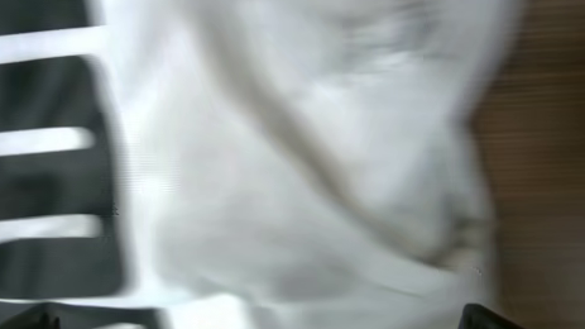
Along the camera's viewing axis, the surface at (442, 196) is 17.1 cm out.
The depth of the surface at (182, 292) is 17.9 cm.
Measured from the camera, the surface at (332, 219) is 16.9 cm away.
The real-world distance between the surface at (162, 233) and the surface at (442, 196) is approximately 11.7 cm.
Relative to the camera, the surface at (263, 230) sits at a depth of 16.9 cm.
